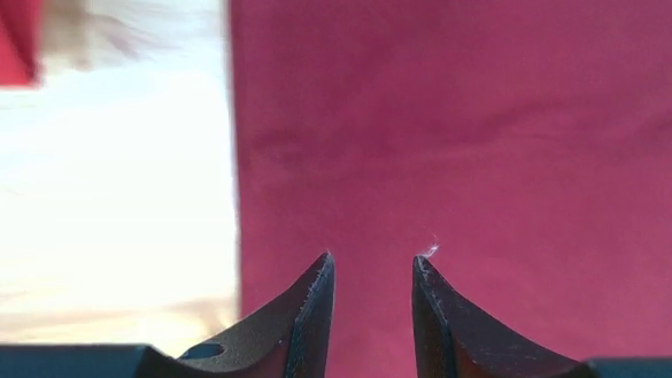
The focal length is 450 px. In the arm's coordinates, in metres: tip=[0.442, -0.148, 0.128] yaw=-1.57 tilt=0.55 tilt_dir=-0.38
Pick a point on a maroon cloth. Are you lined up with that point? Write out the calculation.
Maroon cloth: at (507, 95)
Where the gripper would land: (329, 172)
Error right in the image ≈ 0.102 m
Error up in the image ≈ 0.041 m
Image right, in the arm's axes = (cos(yaw), sin(yaw)) = (cos(-1.57), sin(-1.57)) = (0.001, -1.000)
Image up, in the arm's axes = (-sin(yaw), cos(yaw)) = (1.000, 0.001)
Move = error right × image right + error up × image up = 0.102 × (0.001, -1.000) + 0.041 × (1.000, 0.001) = (0.041, -0.102) m
Target = tip + move = (0.442, -0.148) + (0.041, -0.102) = (0.483, -0.250) m
Length of the move = √(0.041² + (-0.102)²) = 0.110 m
Lined up (within 0.02 m)? 0.110 ≥ 0.02, so no
